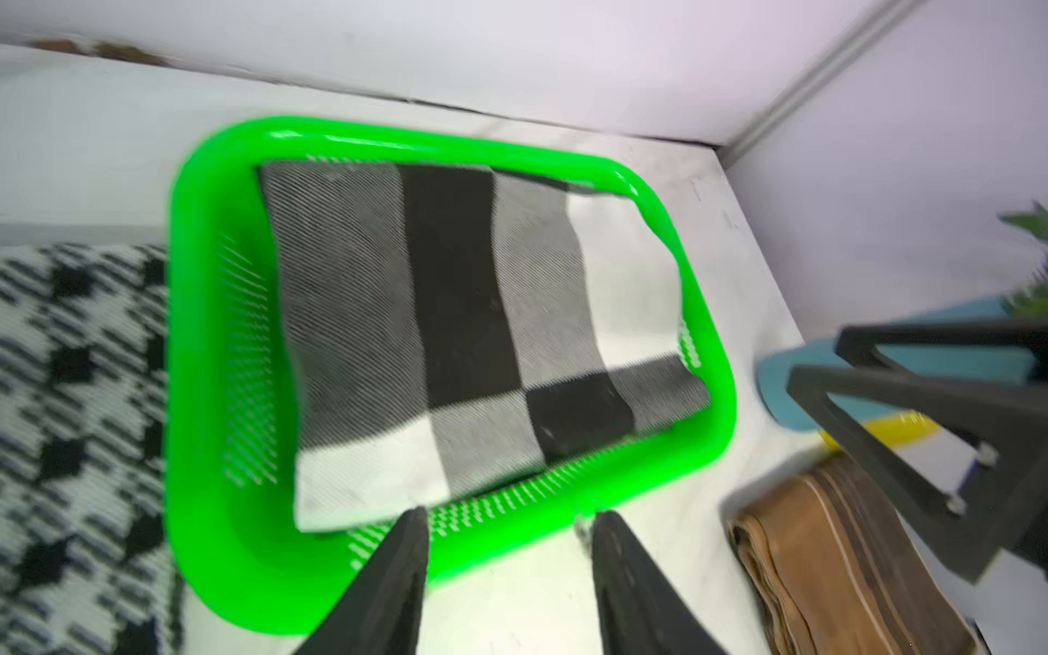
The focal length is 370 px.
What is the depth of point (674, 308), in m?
0.33
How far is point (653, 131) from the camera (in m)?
0.55
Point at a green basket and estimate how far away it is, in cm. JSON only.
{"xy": [271, 576], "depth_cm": 16.3}
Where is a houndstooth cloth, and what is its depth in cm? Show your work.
Position in the image: (482, 294)
Edges: (288, 347), (680, 307)
Span in pixels = √((680 - 288)² + (347 - 307)²) = 394 px
Actual span ≈ 29.9 cm
Depth = focal length × actual span / span in pixels = 370 × 29.9 / 394 = 28.1 cm
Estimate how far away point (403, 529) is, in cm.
8.3
